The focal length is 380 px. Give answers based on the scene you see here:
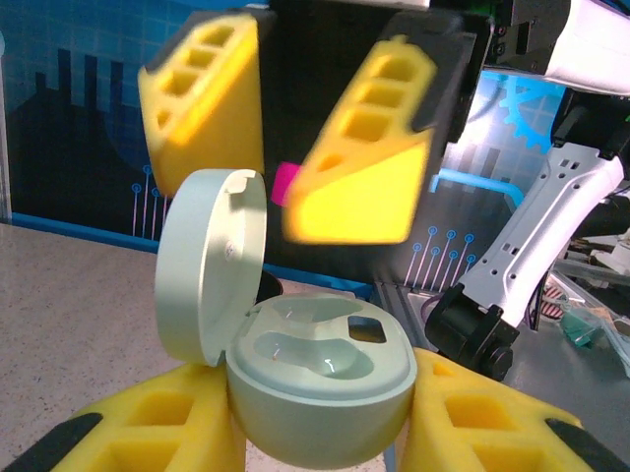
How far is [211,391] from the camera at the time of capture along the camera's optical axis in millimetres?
74

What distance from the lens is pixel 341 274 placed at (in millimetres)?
756

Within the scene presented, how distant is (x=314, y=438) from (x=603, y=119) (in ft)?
1.470

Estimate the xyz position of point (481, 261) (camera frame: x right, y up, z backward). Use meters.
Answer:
(0.179, -0.028, -0.409)

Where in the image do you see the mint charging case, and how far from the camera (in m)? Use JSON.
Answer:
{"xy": [320, 383], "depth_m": 0.071}

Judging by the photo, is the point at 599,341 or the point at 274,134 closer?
the point at 274,134

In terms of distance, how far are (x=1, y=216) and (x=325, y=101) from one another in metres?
0.796

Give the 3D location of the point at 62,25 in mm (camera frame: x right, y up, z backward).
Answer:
(-403, 336, -606)

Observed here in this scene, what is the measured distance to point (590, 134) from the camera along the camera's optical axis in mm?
386

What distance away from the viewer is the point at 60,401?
363 millimetres

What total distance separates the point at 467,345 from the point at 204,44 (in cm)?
36.7

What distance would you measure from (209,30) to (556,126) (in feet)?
1.353

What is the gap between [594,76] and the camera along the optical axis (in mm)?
305

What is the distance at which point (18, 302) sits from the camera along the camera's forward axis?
1.572 ft

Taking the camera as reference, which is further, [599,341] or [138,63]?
[599,341]

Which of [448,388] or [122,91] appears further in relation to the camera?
[122,91]

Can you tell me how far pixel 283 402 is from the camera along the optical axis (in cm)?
6.9

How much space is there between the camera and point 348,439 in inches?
2.86
